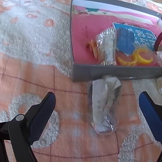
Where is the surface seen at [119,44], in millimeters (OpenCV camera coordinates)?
(57, -53, 166)

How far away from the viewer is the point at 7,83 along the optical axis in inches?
5.53

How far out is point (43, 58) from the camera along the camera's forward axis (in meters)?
0.177

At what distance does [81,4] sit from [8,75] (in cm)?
24.8

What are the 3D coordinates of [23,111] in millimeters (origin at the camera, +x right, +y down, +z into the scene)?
(-69, 39, 129)

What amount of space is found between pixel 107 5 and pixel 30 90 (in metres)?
0.288

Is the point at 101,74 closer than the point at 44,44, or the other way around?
the point at 101,74

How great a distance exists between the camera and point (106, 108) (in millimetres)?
125

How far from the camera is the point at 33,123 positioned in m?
0.074

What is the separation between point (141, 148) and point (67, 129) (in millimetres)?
97

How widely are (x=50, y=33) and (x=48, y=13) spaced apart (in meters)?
0.074

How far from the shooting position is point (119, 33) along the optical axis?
17.1cm

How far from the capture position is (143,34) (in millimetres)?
246

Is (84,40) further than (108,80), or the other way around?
(84,40)

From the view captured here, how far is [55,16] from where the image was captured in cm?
23.7

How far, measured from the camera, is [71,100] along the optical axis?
0.150m
